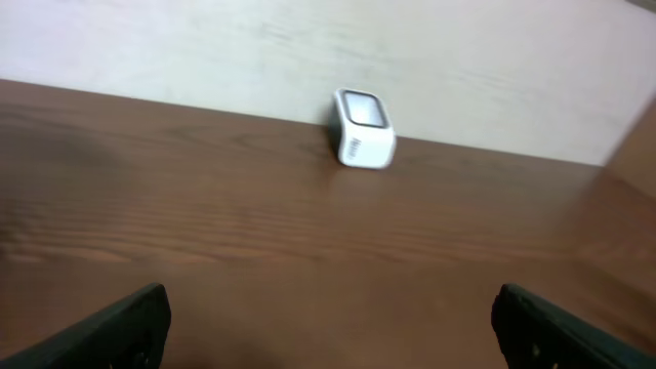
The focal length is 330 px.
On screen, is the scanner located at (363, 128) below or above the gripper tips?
Above.
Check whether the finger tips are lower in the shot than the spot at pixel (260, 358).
No.
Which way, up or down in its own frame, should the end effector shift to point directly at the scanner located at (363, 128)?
Down.
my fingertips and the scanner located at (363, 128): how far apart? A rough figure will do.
About 42 cm.
